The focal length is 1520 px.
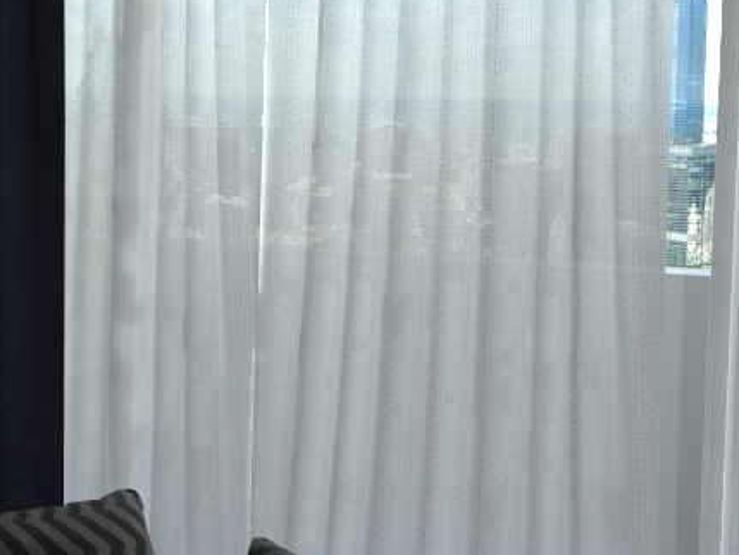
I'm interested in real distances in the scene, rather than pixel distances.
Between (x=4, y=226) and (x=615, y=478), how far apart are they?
1.87m

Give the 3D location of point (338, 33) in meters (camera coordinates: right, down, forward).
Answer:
(-0.08, -0.64, 4.00)

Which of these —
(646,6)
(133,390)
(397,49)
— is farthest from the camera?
(133,390)

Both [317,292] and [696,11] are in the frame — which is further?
[317,292]

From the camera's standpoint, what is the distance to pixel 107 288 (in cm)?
441

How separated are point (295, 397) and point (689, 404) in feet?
3.42

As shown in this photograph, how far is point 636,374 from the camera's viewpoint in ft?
12.4

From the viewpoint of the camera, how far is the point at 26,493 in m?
4.43

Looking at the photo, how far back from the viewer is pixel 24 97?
14.4 ft

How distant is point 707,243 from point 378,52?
98 centimetres

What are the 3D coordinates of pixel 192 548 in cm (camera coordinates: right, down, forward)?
(-50, 75, 426)

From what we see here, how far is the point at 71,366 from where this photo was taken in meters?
4.41

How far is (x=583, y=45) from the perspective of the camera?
3728 mm

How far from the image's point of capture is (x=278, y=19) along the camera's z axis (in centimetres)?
410

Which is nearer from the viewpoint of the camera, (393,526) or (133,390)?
(393,526)

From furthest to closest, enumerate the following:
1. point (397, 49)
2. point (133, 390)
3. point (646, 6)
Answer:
1. point (133, 390)
2. point (397, 49)
3. point (646, 6)

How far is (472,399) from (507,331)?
197 millimetres

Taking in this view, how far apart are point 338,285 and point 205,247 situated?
1.33 feet

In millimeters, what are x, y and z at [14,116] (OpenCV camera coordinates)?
(-1034, -469, 4375)

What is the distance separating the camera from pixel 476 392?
3.91 m

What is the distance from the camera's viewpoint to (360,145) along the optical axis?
4012 millimetres

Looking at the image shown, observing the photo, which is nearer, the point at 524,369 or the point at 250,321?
the point at 524,369

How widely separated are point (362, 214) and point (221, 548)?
103 cm
